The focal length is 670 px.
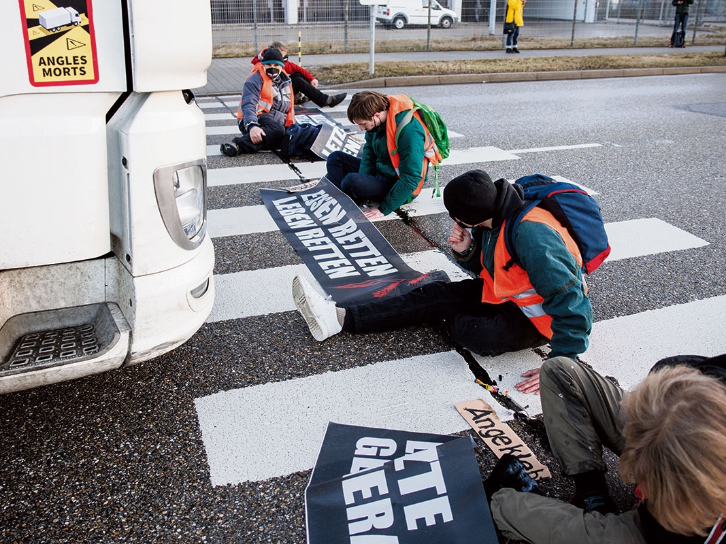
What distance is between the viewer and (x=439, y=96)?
1147 centimetres

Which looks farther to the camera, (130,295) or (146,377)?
(146,377)

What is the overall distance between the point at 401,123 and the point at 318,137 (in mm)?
2162

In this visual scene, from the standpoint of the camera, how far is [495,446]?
270cm

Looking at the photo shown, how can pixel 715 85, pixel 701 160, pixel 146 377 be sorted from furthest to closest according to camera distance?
pixel 715 85 → pixel 701 160 → pixel 146 377

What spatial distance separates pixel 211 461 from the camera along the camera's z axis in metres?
2.58

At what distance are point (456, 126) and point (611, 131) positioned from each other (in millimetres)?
1946

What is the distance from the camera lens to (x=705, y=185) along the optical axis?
638cm

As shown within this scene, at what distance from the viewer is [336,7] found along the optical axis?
782 inches

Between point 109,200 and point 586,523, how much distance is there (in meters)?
1.89

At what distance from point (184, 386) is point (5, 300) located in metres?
0.95

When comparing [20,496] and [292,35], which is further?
[292,35]

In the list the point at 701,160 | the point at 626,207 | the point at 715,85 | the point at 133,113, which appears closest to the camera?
the point at 133,113

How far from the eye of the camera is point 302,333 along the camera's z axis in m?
3.58

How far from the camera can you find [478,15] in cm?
2455

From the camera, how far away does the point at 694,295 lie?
4.10m

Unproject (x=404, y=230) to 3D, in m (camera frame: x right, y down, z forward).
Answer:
(0.31, -0.32, 5.14)

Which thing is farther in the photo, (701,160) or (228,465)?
(701,160)

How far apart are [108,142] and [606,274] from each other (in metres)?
3.27

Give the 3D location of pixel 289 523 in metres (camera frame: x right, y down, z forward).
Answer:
(-0.25, 0.86, 2.29)

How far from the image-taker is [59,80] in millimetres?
2094

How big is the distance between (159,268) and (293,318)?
1.39m

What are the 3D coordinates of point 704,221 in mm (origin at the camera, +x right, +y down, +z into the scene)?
(2694, -400, 5385)
